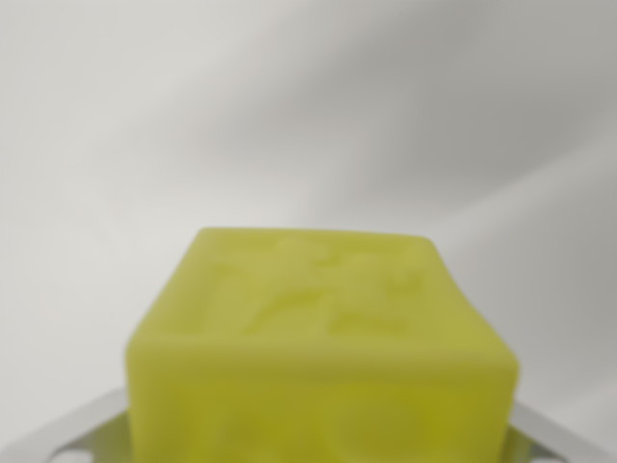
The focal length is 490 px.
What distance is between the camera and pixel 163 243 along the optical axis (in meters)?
0.239

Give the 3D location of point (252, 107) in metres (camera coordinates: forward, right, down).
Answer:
(0.220, -0.029, -0.057)

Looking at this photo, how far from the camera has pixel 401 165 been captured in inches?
8.95

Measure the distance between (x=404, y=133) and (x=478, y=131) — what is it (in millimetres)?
34

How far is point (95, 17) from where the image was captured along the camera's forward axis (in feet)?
0.689

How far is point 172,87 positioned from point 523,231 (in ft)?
0.581

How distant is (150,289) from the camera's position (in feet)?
0.805

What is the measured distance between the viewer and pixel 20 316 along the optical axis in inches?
9.87

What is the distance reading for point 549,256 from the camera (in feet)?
0.788

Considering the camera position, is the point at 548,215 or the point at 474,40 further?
the point at 548,215

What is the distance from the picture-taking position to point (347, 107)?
0.220m

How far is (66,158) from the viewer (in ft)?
0.747

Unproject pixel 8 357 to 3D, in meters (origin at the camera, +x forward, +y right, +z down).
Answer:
(0.257, -0.161, 0.065)

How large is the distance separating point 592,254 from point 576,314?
0.033 metres

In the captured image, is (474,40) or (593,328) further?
(593,328)

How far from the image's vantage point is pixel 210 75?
21.6cm

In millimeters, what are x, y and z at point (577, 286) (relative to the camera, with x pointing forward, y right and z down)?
(245, 130, 27)

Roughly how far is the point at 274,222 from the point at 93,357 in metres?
0.121

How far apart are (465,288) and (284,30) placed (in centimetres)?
14.9

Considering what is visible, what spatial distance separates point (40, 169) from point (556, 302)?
0.258 metres
